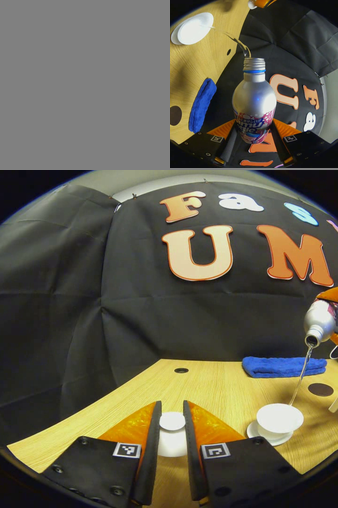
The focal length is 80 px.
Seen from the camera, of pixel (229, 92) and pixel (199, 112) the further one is pixel (229, 92).
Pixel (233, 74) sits 53.2 cm from the camera.
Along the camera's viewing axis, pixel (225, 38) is 35.2 cm out.
